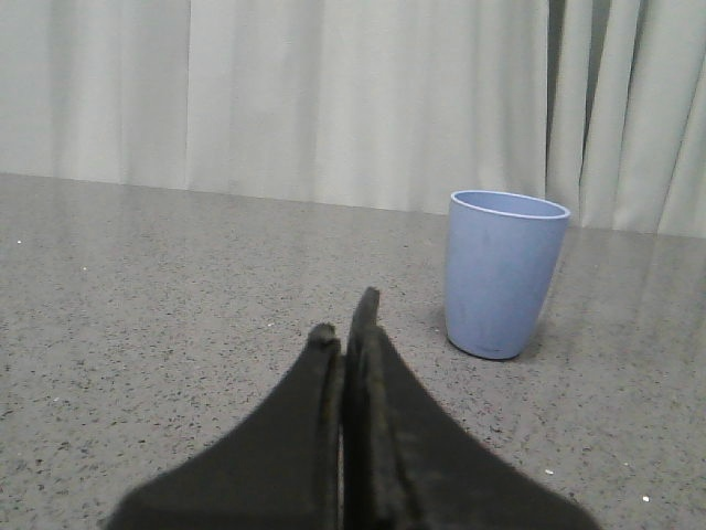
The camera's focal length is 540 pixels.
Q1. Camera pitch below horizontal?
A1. ~19 deg

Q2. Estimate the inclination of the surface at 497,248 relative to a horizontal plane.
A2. ~84 deg

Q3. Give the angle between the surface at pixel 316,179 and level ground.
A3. ~88 deg

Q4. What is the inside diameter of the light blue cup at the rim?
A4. ~7.3 centimeters

